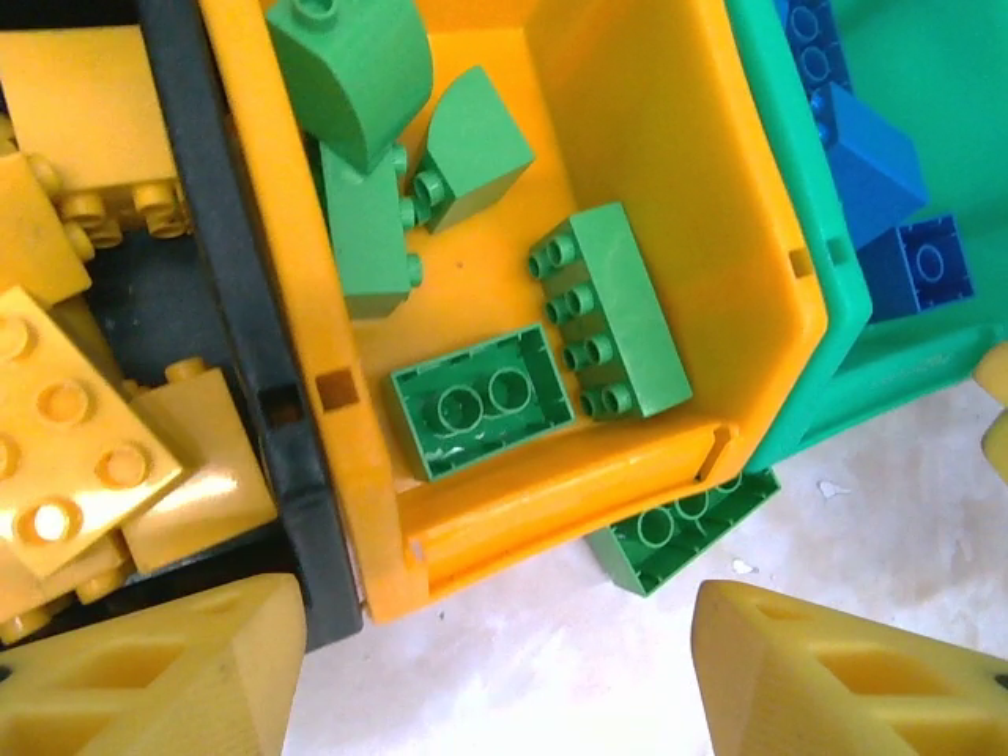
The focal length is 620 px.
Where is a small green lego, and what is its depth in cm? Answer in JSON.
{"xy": [478, 156], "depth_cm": 17.5}
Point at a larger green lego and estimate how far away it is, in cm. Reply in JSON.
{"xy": [641, 550], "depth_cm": 20.1}
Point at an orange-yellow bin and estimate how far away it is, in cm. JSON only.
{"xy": [627, 98], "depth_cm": 18.4}
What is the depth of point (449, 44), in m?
0.21
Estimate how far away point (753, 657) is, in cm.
7.4
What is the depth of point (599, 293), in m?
0.18
